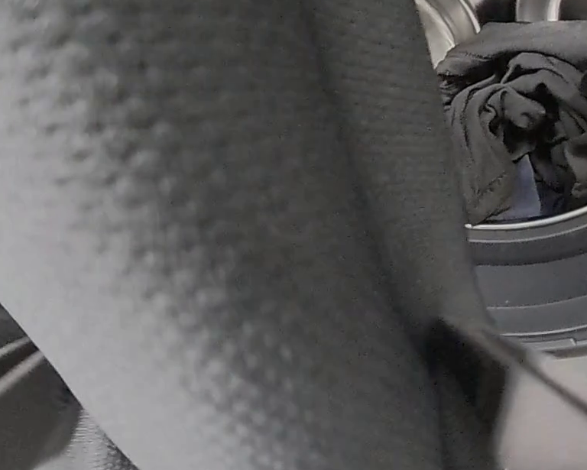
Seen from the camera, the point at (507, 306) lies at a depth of 190 millimetres.
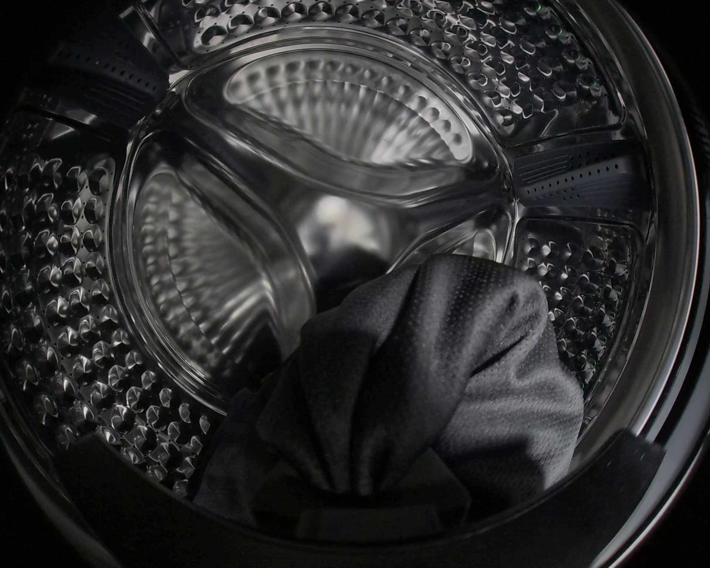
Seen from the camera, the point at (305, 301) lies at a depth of 161 millimetres.
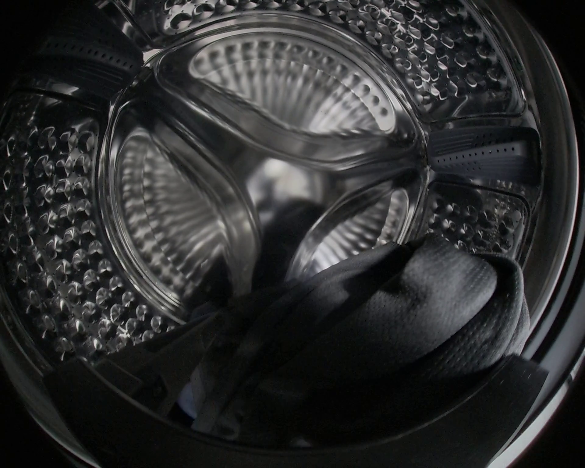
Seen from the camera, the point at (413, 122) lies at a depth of 174 millimetres.
